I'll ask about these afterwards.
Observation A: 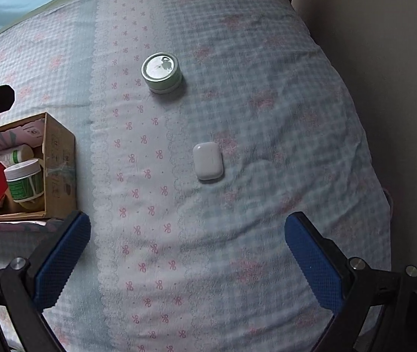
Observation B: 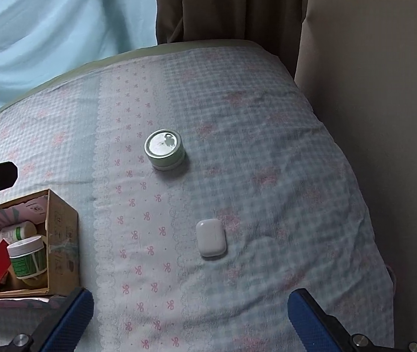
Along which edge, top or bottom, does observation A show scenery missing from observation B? Bottom.
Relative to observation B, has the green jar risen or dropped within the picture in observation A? Risen.
